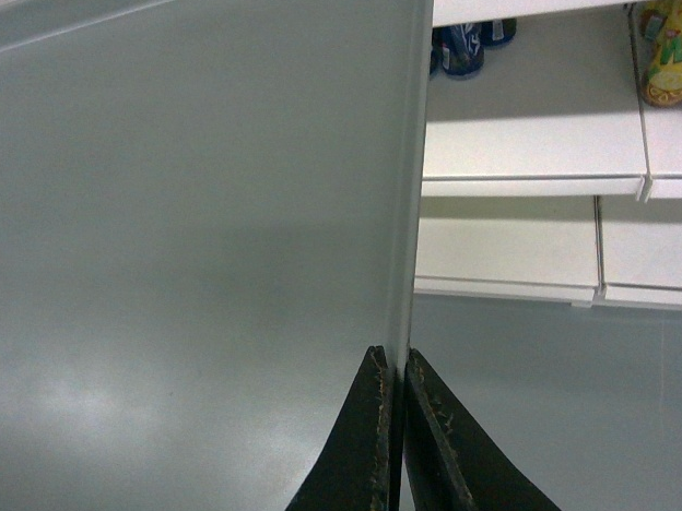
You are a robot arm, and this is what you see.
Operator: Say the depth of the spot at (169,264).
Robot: Roughly 5.5 inches
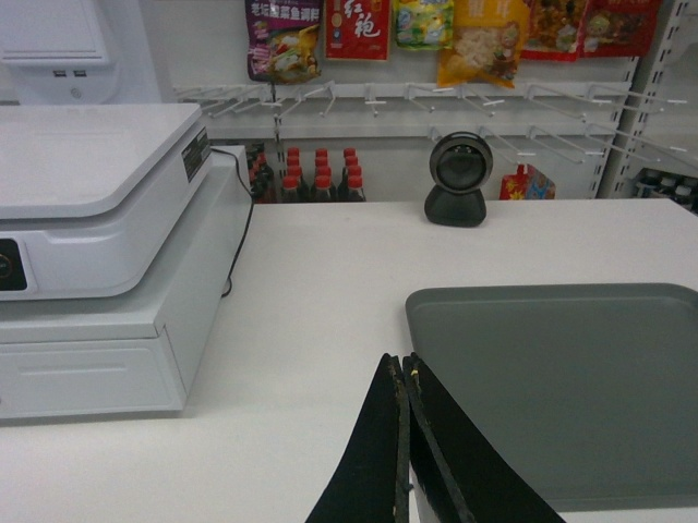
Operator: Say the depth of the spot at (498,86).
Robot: Roughly 41.1 inches
